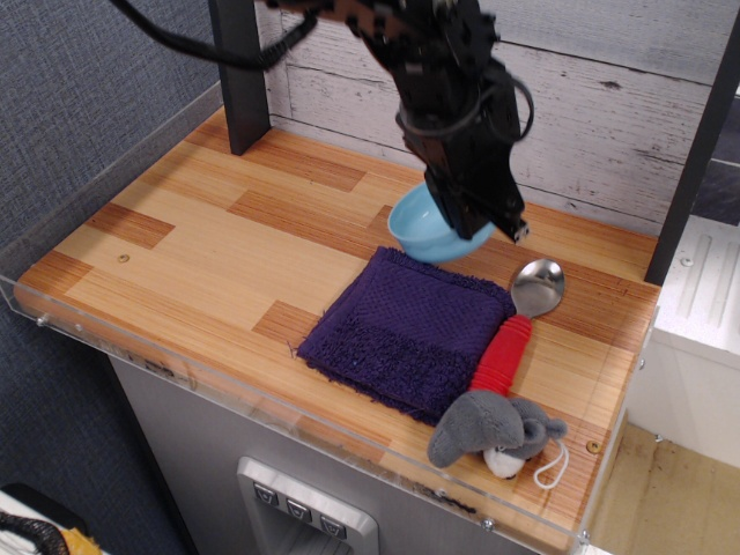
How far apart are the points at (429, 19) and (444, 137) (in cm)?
7.2
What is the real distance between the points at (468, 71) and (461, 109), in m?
0.027
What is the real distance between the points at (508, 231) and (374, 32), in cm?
13.8
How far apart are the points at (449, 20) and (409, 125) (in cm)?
6.8
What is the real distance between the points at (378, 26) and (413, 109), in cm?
7.1
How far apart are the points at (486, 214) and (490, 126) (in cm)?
5.3
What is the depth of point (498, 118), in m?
0.356
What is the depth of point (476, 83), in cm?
32.1
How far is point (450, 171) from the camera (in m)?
0.365
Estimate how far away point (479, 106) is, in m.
0.337
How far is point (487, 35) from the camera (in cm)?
32.0
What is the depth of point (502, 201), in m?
0.357
